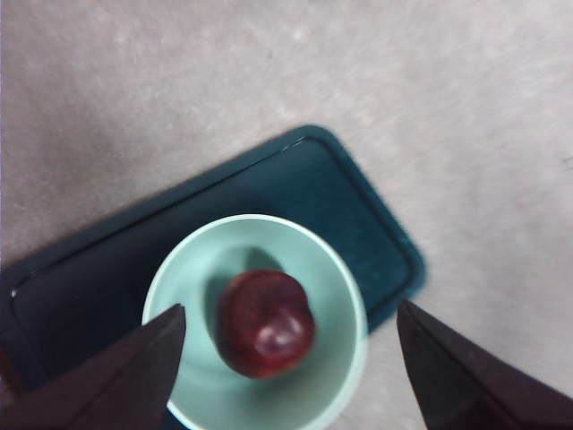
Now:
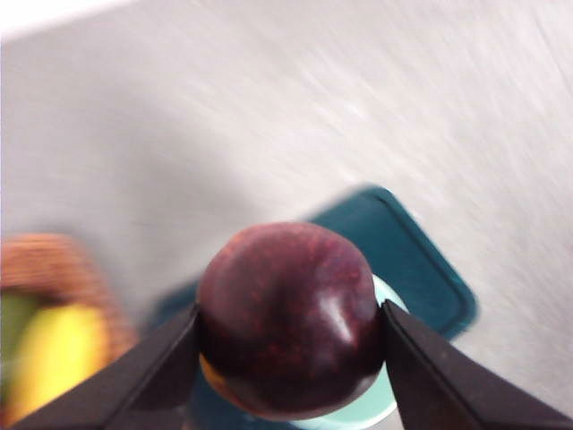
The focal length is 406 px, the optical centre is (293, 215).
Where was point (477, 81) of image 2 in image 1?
[431, 16]
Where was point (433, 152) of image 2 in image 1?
[382, 91]
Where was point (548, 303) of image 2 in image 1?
[497, 265]
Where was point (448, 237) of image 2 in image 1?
[396, 191]
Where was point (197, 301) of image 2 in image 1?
on the gripper
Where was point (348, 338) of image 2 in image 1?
moved
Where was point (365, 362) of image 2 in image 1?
on the gripper
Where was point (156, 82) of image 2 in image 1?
out of view
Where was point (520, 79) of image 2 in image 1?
[474, 19]
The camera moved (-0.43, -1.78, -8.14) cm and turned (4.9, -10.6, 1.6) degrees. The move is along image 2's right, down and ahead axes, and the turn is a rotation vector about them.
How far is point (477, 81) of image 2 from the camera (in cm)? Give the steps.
Same point in image 1: (431, 16)
Lens distortion: small
Without the rotation = (431, 16) rotated by (-4.9, 10.6, -1.6) degrees = (508, 38)
Disparity in y = 38 - 81 = -43 px
Pixels from centre = 38 - 215 = -177 px
Depth = (focal length * move down - pixels from centre * move ahead) / disparity = (406 * (-1.78) - (-177) * (-8.14)) / (-43) = (-722.68 - 1440.78) / (-43) = -2163.46 / (-43) = 50.3 cm
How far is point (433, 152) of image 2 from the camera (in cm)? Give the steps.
Same point in image 1: (382, 91)
Lens distortion: small
Without the rotation = (382, 91) rotated by (-4.9, 10.6, -1.6) degrees = (459, 118)
Disparity in y = 118 - 152 = -34 px
Pixels from centre = 118 - 215 = -97 px
Depth = (focal length * move down - pixels from centre * move ahead) / disparity = (406 * (-1.78) - (-97) * (-8.14)) / (-34) = (-722.68 - 789.58) / (-34) = -1512.26 / (-34) = 44.5 cm
